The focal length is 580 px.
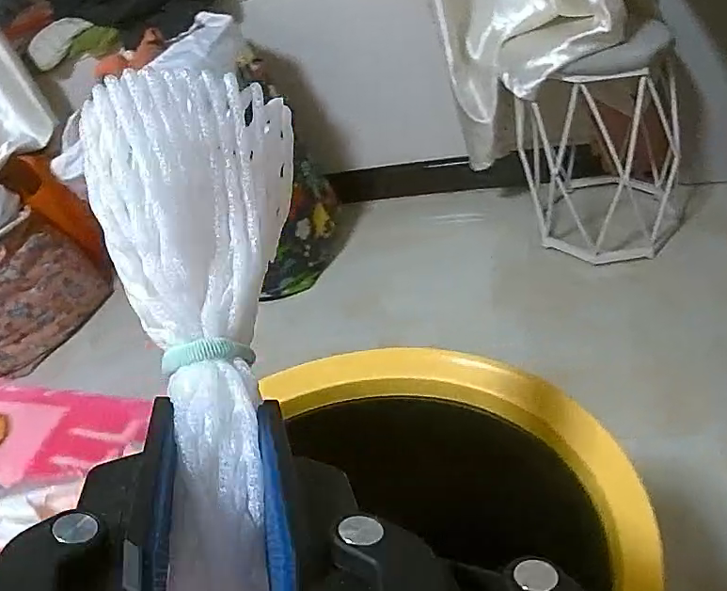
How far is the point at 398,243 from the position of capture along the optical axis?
4.592 feet

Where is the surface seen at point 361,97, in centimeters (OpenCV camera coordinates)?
(1.0, -48.8, 138.5)

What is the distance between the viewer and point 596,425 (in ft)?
0.861

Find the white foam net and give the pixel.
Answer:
(193, 185)

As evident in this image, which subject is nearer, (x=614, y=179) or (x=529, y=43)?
(x=529, y=43)

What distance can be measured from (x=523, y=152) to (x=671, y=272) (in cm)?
39.8

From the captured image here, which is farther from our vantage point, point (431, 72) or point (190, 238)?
point (431, 72)

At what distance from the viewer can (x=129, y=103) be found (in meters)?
0.132

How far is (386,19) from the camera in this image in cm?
122.6

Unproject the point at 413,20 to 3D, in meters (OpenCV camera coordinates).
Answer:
(0.141, -0.615, 1.211)

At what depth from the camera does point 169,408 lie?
4.38 inches

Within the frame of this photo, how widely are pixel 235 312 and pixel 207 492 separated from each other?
4.3 centimetres

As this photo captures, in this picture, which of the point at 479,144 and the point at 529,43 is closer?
the point at 529,43

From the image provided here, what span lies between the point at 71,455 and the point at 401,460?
0.232 m

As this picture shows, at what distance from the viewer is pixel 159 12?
1.271 metres

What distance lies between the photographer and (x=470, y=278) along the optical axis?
4.038ft

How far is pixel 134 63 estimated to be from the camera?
3.578ft

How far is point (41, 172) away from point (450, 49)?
118.6cm
